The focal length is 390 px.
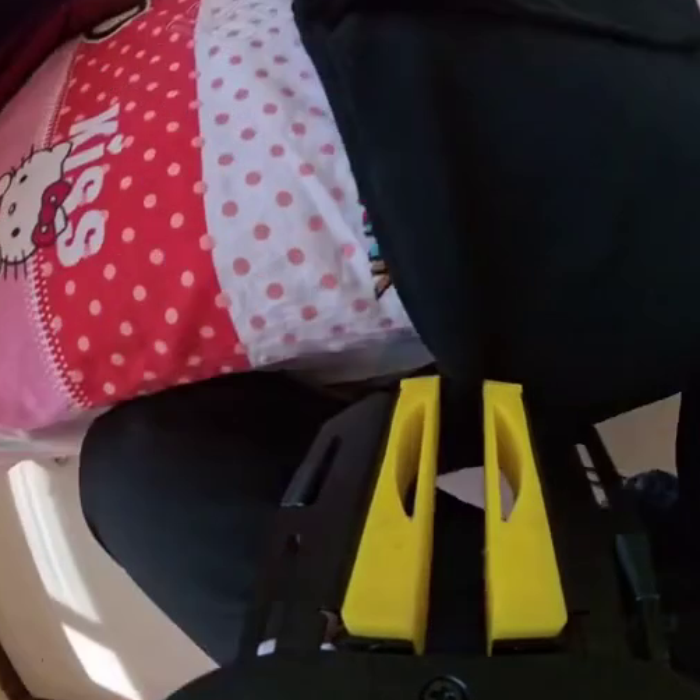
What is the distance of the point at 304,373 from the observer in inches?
12.50

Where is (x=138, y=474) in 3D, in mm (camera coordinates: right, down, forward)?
(-143, 76, 240)

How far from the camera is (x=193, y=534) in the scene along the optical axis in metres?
0.222

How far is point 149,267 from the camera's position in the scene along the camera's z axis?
21.7cm

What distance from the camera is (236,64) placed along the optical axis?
0.237m

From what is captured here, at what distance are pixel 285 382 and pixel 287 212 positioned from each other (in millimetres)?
135

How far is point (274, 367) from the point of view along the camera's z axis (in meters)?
0.302

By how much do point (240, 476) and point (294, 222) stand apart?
0.508 ft

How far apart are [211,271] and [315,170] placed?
83 millimetres

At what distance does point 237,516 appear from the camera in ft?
0.738

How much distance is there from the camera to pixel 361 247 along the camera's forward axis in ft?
0.753

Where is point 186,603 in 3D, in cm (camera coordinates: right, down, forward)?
(-11.3, 15.1, 21.2)

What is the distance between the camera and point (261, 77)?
0.773 ft

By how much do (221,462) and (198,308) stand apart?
95 mm

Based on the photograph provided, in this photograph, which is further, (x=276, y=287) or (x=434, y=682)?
(x=276, y=287)

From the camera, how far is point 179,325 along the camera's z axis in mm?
226

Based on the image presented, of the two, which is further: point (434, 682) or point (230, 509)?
point (230, 509)

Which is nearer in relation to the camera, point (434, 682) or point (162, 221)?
point (434, 682)

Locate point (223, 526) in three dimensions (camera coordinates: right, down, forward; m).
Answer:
(-0.081, 0.102, 0.222)

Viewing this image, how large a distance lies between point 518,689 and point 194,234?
239 mm

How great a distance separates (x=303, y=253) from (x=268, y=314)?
40mm
